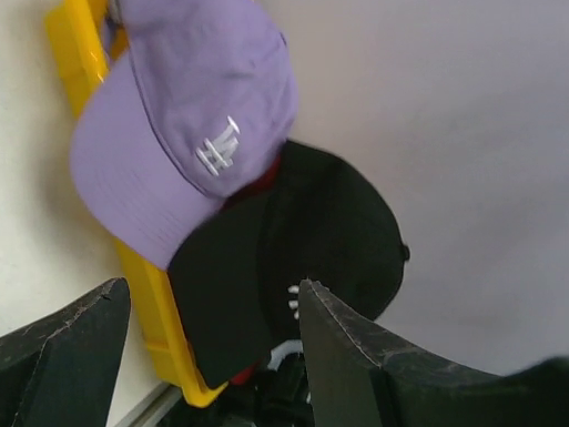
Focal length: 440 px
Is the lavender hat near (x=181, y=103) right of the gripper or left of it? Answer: Left
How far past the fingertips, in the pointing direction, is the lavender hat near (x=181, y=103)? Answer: About 19.5 centimeters
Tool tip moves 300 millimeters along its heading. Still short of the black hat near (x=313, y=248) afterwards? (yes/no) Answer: No
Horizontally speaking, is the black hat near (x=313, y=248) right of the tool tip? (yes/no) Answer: Yes
